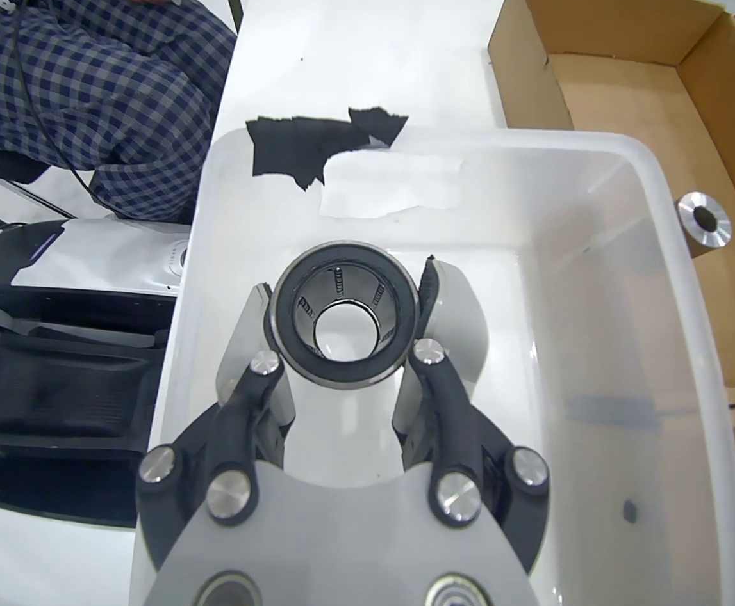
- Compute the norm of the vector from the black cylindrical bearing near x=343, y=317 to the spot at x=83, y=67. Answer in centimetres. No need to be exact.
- ~43 centimetres
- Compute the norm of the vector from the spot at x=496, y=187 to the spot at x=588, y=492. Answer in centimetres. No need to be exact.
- ~16 centimetres
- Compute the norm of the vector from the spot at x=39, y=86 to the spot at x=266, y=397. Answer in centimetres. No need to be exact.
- ~51 centimetres
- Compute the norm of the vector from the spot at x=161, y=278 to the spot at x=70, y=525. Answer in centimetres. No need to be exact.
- ~34 centimetres
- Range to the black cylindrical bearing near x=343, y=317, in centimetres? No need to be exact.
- ~20 centimetres
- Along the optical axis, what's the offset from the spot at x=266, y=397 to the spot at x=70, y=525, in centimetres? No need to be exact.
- ~28 centimetres
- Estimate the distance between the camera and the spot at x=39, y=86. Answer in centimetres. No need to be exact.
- ~30 centimetres
